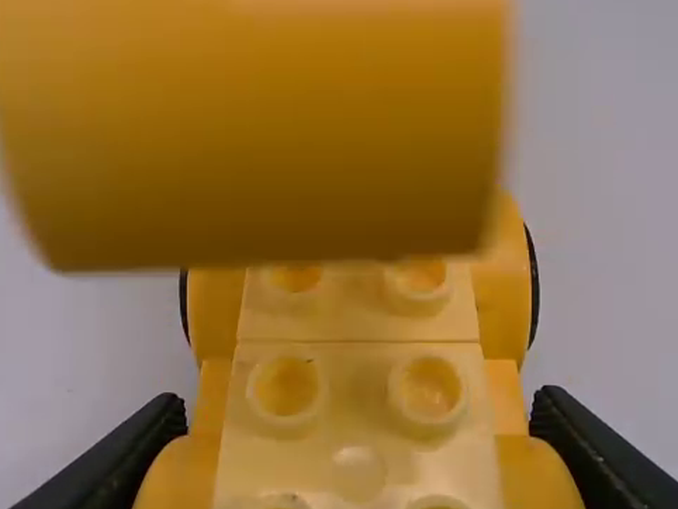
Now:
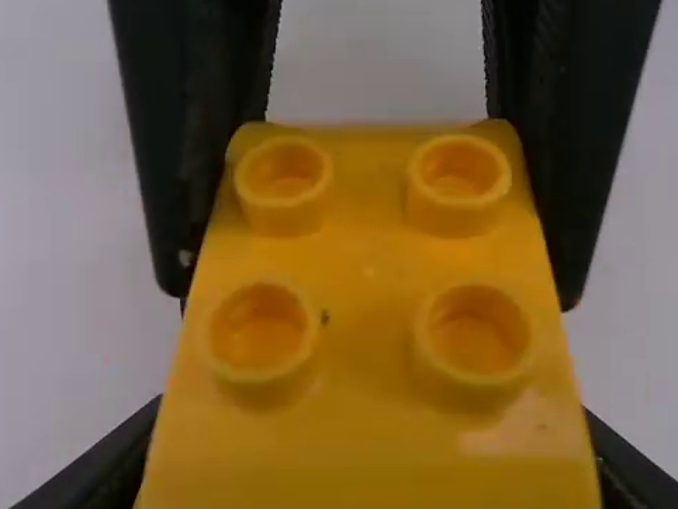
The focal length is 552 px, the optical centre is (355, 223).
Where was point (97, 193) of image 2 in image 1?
hidden
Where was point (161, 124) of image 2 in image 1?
moved
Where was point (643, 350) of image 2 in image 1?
[627, 362]
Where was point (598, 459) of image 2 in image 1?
on the gripper
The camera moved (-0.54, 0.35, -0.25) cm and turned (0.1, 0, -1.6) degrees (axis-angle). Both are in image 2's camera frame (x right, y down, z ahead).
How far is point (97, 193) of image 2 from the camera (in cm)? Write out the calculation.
In image 1: hidden, so can't triangulate
Depth ≈ 13.8 cm
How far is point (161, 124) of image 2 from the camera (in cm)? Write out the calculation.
In image 1: it moved, so can't triangulate
Depth ≈ 5.2 cm
